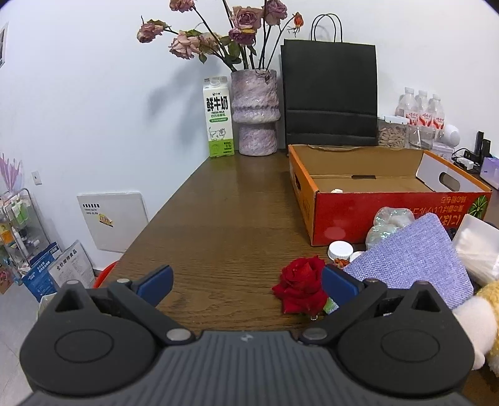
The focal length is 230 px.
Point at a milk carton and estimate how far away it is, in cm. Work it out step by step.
Location: (219, 117)
Edges: (205, 118), (231, 115)
Size in pixels = √((231 − 205)² + (118 − 115)²) = 26 px
Real size ≈ 7.0 cm
Distance = focal length × real size ÷ size in pixels = 230 × 7.0 ÷ 26 = 61.9 cm
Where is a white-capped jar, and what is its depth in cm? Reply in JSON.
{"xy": [340, 250], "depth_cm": 24.2}
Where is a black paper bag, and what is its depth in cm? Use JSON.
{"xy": [331, 94], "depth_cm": 52.5}
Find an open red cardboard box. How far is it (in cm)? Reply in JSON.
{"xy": [353, 212], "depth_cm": 24.0}
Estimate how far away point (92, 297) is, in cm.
7.7
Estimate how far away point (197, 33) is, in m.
0.455
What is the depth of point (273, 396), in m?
0.037
